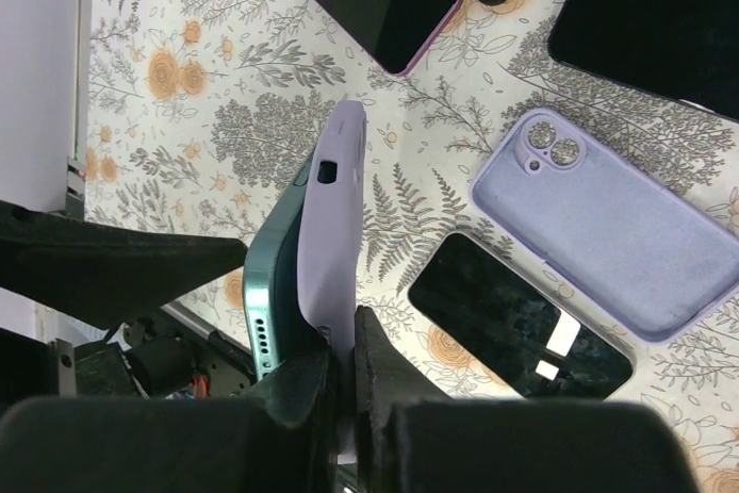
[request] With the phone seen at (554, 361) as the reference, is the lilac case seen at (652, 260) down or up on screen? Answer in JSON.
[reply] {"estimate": "up"}
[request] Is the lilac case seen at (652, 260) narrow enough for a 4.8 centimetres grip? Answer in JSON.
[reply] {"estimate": false}
